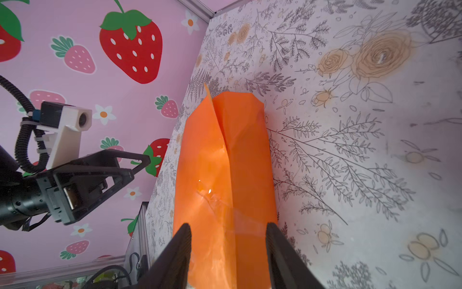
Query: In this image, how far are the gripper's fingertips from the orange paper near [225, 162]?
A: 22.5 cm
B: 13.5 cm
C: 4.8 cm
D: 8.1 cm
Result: D
